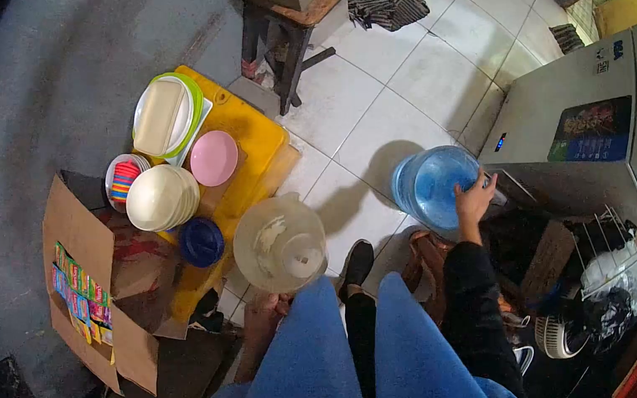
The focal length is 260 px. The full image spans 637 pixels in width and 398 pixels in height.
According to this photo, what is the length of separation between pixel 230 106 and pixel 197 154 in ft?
0.50

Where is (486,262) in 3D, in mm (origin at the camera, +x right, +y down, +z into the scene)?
(312, 120, 399)

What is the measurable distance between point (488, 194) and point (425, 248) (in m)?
0.46

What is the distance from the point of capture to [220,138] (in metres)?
0.61

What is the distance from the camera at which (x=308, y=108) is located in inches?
42.07

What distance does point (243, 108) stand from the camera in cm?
62.1

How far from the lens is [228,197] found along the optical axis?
0.66m

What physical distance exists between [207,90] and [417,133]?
0.85 meters

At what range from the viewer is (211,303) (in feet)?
3.67

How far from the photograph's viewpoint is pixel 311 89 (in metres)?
1.06

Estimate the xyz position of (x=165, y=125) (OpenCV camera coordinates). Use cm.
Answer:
(-37.9, -17.9, 53.3)

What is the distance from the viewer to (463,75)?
98.5 centimetres

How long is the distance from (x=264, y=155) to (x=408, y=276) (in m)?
0.66

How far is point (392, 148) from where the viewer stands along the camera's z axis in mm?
1013

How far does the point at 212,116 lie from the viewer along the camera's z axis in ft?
2.04

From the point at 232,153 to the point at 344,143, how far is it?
1.889ft

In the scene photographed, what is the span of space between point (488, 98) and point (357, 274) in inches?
41.95

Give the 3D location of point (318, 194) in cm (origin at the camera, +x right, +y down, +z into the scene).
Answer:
(-0.1, -1.8, 110.8)
